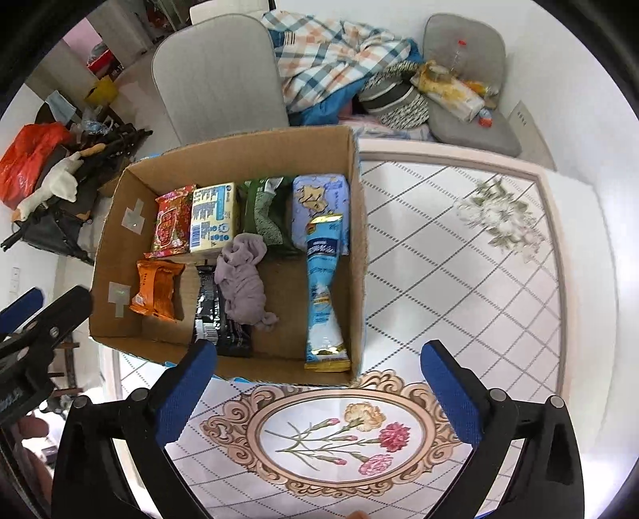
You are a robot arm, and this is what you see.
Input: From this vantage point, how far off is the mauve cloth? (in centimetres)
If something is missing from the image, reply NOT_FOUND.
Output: 24.1 centimeters
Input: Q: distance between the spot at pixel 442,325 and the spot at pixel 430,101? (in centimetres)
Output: 81.4 centimeters
